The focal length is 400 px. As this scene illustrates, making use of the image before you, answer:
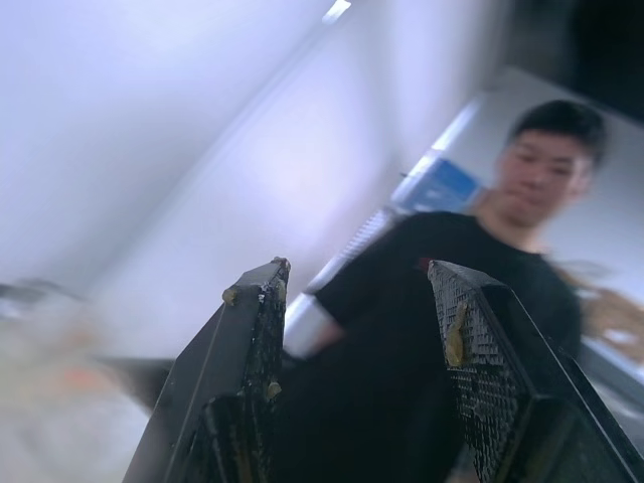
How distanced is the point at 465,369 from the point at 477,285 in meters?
0.019

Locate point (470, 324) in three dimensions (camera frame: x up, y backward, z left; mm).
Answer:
(-17, -82, -31)

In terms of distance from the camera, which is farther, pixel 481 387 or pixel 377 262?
pixel 377 262

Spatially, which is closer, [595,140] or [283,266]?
[283,266]

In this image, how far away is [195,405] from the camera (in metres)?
0.063

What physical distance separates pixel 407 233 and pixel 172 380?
0.837 metres

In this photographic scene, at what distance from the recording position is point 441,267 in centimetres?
10.4

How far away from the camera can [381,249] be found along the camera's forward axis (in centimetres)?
87.8

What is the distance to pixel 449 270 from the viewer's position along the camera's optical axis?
97 mm

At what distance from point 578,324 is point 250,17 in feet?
3.160

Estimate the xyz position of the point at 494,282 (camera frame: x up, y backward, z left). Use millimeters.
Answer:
(-8, -84, -37)

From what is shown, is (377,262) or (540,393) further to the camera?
(377,262)

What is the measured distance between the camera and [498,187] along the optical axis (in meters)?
0.863

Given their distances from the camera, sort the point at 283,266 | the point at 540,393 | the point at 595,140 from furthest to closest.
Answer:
the point at 595,140
the point at 283,266
the point at 540,393

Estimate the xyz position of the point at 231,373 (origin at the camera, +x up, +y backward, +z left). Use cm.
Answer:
(-2.2, -6.6, 1.5)

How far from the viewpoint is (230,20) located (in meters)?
0.843

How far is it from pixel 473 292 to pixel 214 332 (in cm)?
5.2

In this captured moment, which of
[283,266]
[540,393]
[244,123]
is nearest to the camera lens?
[540,393]

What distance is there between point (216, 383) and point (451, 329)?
0.183 feet

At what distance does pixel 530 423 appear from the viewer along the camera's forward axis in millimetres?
63

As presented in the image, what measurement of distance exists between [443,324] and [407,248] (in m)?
0.780

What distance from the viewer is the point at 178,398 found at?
65 mm

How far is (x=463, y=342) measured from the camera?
0.086 metres
